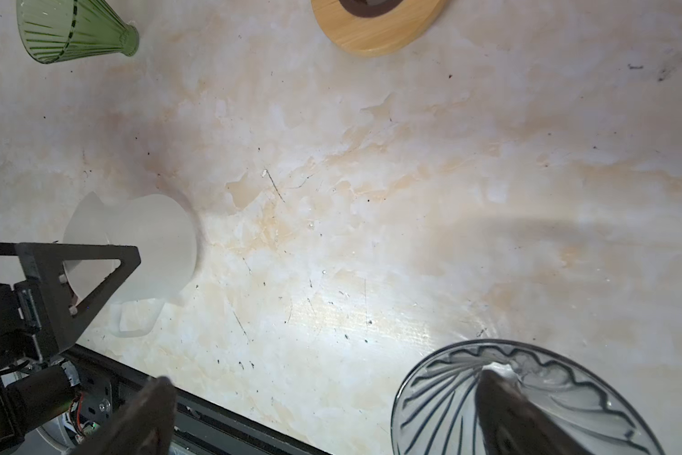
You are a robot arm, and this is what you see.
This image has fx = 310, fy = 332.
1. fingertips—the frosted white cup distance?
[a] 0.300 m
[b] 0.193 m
a
